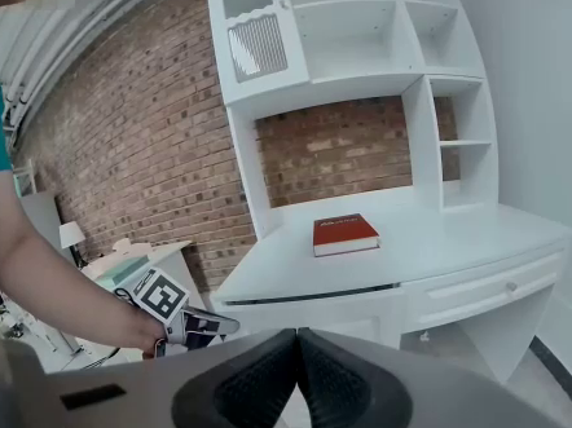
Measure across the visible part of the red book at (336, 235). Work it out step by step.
Actual size ≈ 17.4 cm
Opposite edges: (313, 239), (374, 229)
Apparent size = sqrt((374 - 313)^2 + (239 - 229)^2) = 62 px
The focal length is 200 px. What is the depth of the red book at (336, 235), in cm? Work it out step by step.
Depth = focal length * actual size / apparent size = 200 * 17.4 / 62 = 56.1 cm
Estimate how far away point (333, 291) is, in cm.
37.3
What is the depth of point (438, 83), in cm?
52.7
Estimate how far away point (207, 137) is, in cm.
92.3
